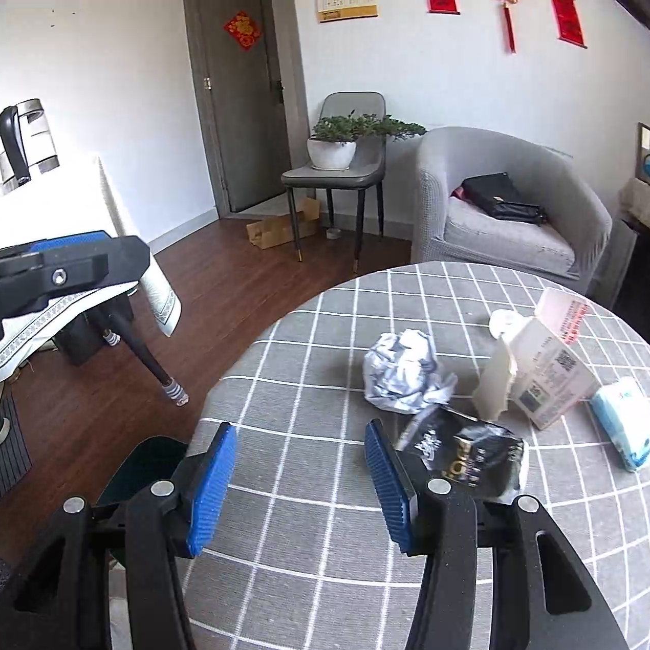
[request] Which half of the photo, left or right, would you crop off to get rid of the black foil wrapper near <468, 453>?
[reply] right
[request] To bring the black foil wrapper near <468, 453> to the middle of the view, should the viewport pan left or right?
[reply] right
